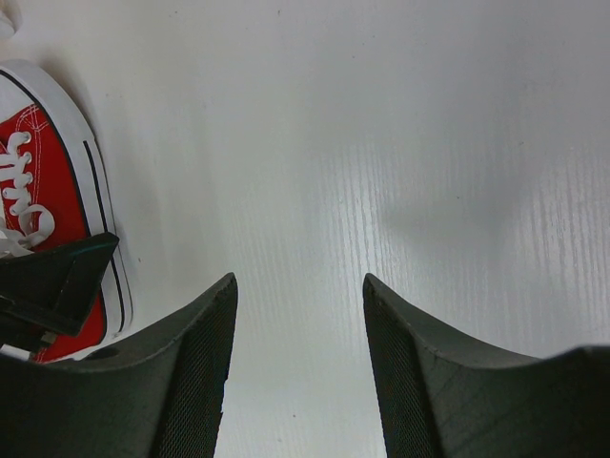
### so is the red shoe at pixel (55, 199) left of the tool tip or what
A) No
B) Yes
B)

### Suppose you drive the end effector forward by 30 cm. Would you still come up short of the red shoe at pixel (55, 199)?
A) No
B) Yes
A)

